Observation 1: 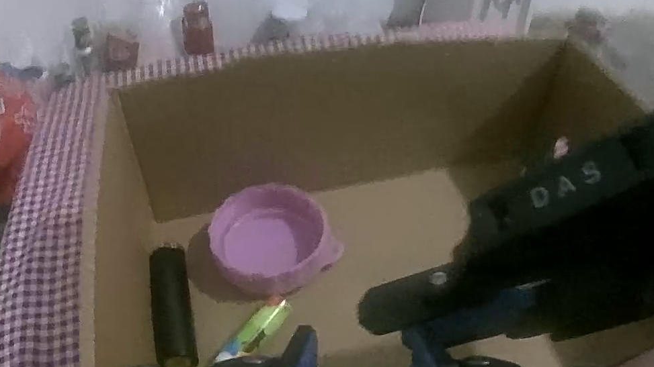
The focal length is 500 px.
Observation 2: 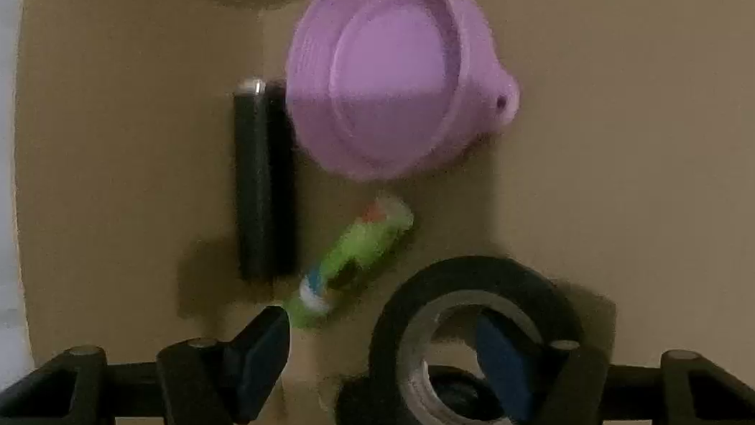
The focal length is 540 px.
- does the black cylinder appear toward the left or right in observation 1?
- Left.
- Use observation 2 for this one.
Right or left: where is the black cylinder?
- Left.
